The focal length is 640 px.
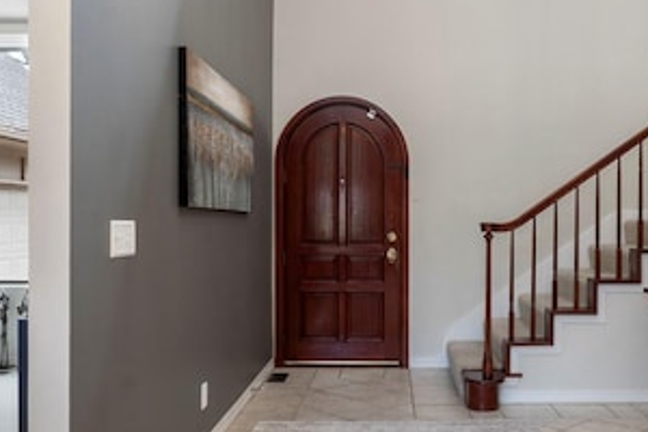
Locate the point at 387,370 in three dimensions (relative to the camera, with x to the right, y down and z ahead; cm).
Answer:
(53, 124, 505)

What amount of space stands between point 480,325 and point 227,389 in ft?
7.37

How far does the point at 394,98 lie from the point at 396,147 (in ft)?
1.35

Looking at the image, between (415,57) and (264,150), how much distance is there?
57.3 inches

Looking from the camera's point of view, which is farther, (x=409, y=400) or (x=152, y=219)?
(x=409, y=400)

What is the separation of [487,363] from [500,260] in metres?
1.32

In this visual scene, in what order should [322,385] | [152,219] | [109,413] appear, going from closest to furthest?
[109,413] → [152,219] → [322,385]

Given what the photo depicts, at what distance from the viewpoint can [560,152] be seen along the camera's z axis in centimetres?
504

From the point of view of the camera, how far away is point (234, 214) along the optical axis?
12.9ft

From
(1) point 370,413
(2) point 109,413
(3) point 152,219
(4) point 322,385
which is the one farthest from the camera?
(4) point 322,385

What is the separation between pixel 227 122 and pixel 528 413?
2.48 meters

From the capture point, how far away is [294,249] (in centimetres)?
529

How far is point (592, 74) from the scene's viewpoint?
502cm

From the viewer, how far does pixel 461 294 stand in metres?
5.11

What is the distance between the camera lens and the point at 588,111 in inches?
197

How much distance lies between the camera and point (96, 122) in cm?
208

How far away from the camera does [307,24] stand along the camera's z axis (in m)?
5.30

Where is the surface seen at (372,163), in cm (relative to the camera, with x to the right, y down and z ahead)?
(42, -43, 522)

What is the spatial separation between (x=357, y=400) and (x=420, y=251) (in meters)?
1.45

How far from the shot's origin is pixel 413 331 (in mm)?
5143

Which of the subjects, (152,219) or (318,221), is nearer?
(152,219)

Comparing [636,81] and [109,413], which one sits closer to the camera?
[109,413]

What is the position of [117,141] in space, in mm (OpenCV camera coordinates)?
(-679, -250, 2258)
